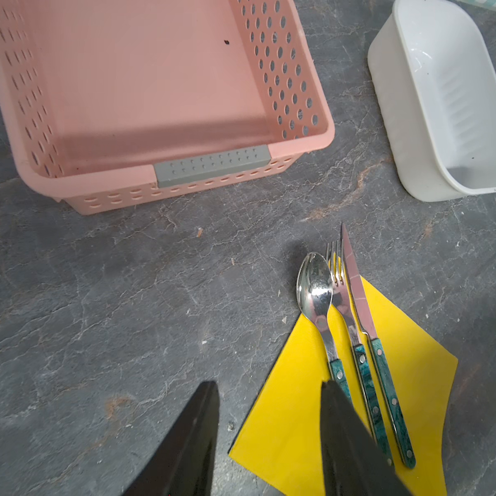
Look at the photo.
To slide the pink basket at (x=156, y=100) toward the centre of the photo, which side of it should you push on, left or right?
left

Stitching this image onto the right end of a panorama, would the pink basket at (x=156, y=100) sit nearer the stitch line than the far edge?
yes

